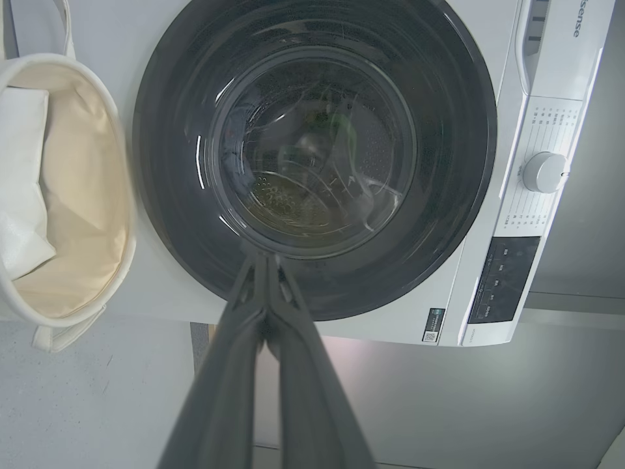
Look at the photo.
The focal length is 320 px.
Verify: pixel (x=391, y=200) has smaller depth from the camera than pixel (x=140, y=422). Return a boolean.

True

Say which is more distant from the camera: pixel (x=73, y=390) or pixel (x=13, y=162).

Pixel (x=73, y=390)

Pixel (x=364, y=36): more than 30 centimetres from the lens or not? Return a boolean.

True

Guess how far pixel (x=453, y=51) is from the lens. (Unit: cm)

38.6 centimetres

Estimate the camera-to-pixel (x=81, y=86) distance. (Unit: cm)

32.4 centimetres

